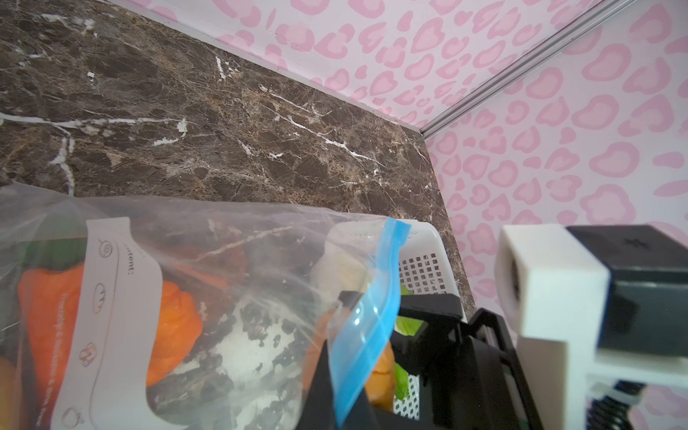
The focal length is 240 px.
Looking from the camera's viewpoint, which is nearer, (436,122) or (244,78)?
(244,78)

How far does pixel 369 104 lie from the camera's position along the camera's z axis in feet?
2.184

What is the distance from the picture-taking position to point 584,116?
558mm

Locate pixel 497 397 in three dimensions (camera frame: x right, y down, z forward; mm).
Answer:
(74, 78, 109)

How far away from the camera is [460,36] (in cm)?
52.8

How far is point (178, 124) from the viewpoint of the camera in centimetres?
31.9

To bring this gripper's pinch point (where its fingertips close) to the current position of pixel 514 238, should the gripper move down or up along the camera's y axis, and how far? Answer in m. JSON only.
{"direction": "up", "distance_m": 0.042}

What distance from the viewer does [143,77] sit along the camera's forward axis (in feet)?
1.017

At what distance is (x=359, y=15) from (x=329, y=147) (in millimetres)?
226

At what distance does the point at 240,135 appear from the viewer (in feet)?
1.217

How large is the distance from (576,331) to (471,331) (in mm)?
93

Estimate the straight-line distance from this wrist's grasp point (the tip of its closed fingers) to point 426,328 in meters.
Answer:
0.092

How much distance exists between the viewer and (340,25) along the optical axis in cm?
45.0

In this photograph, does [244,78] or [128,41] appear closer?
[128,41]

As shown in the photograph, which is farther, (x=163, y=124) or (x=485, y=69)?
(x=485, y=69)

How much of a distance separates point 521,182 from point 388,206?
1.324 feet

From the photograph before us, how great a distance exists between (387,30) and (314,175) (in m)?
0.313

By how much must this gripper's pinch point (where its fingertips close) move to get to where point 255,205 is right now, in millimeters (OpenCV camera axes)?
(-113, -64, 251)

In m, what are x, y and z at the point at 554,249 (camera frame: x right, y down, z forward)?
(0.073, 0.011, 0.080)

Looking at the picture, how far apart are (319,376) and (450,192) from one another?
82.8 cm

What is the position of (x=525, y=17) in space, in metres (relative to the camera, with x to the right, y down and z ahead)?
(0.414, -0.399, 0.520)

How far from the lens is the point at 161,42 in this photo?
34.0 centimetres

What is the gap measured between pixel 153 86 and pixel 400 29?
1.469 feet

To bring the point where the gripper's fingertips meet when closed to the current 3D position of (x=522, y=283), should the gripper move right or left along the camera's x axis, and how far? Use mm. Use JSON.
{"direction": "right", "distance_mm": 62}

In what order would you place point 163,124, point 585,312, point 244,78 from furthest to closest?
point 244,78 → point 163,124 → point 585,312

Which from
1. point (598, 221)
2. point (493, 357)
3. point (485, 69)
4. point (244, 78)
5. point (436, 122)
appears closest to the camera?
point (493, 357)

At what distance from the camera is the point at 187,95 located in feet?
1.111
